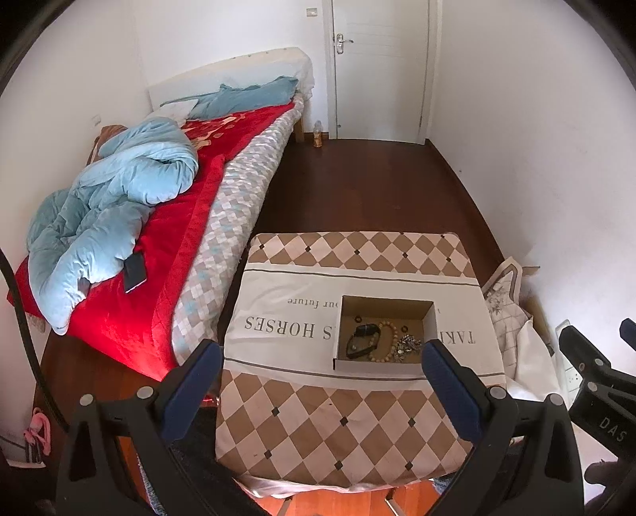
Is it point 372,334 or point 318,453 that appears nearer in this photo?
point 318,453

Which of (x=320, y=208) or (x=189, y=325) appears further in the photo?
(x=320, y=208)

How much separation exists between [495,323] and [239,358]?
0.813m

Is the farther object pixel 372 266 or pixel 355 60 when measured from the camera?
pixel 355 60

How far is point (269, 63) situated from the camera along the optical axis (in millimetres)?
1420

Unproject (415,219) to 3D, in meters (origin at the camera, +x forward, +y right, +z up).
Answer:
(1.351, 0.564, 0.297)

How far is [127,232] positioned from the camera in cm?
53.9

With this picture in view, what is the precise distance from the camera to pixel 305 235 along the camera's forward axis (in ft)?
2.080

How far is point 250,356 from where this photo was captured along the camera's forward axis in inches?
17.25

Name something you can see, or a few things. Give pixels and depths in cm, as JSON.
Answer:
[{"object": "box", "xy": [377, 366], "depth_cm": 37.2}]

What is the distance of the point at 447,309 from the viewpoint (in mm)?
480

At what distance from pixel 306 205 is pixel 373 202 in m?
0.413

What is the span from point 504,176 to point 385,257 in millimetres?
1002

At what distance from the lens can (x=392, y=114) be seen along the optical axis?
1.830 meters

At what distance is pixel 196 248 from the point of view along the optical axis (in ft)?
1.896

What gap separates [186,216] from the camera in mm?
639

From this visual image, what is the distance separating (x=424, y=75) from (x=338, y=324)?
2.231 m

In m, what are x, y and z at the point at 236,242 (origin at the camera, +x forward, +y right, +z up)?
(0.653, -0.234, 0.077)
